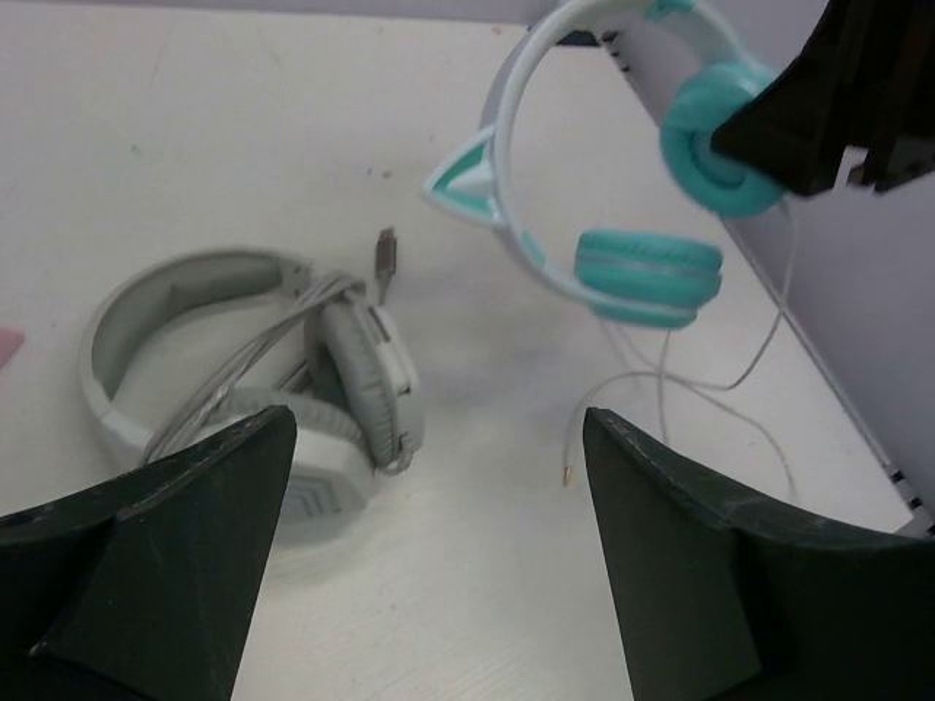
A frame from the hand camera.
<question>Is the strip of image to the left of the turquoise ear cup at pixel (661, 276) wider than the strip to its right?</question>
<answer>yes</answer>
<question>When the grey-white headphones is pulled away from the turquoise ear cup, which side of the grey-white headphones goes first, right or left?</question>
<answer>left</answer>
